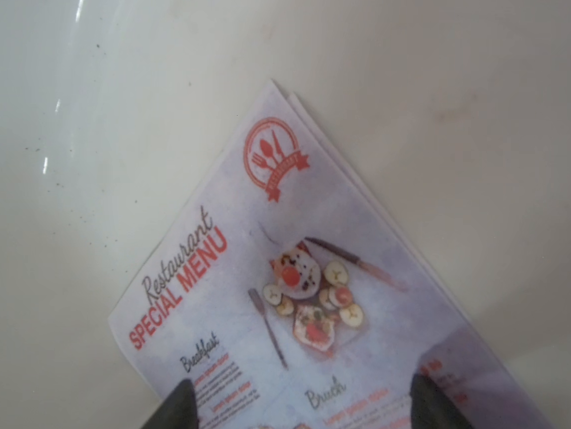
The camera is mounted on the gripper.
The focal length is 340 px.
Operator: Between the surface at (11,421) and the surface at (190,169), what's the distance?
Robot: ~11.6 centimetres
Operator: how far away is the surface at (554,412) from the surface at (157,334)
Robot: ~14.4 centimetres
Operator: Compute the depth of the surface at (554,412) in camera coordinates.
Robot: ~8.0 centimetres
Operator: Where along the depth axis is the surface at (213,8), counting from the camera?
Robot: ~10.3 centimetres
